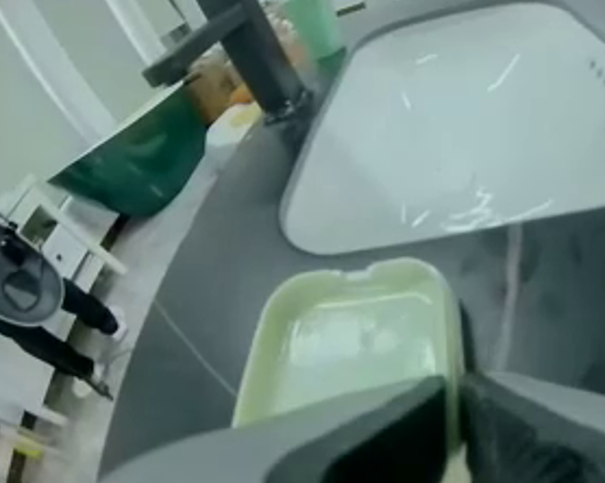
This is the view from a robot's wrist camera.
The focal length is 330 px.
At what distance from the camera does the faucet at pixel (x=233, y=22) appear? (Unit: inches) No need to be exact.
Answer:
11 in
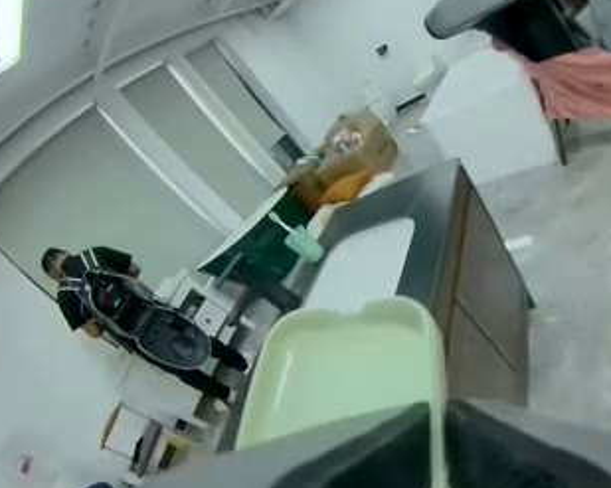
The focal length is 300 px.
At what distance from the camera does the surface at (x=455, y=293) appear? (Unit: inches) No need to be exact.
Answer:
20 in
